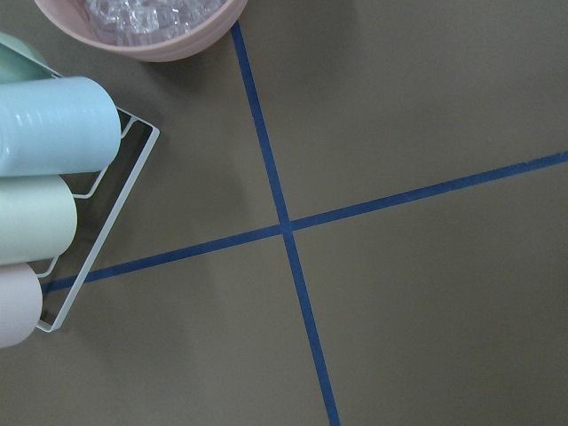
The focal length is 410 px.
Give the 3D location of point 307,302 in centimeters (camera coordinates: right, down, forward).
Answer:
(2.2, 8.3, 39.6)

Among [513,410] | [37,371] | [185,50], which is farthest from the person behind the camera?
[37,371]

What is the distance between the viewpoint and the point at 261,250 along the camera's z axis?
0.40 meters

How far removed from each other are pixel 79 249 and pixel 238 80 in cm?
23.0

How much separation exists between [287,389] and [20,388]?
26.7 cm

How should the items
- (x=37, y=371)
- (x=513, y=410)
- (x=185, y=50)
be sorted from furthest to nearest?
(x=37, y=371) > (x=513, y=410) > (x=185, y=50)

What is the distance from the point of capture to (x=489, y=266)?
15.20 inches

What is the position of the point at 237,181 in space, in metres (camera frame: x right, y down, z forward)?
(-0.046, -0.033, 0.404)

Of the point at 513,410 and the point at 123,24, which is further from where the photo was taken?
the point at 513,410

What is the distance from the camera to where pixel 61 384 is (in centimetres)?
40.8

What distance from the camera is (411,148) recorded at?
0.39 meters

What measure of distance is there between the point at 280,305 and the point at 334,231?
88 millimetres

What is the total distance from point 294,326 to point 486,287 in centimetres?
18.4

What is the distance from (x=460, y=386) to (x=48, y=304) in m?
0.41

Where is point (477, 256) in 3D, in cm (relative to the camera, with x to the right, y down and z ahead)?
(18.1, 3.9, 38.7)

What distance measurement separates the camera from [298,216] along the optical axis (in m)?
0.40

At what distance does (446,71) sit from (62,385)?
485 mm

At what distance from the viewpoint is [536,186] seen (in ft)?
1.27

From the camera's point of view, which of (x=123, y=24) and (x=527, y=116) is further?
(x=527, y=116)

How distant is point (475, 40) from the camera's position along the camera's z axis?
0.39 meters

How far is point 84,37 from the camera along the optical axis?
333mm

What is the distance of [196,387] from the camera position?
40.0 cm
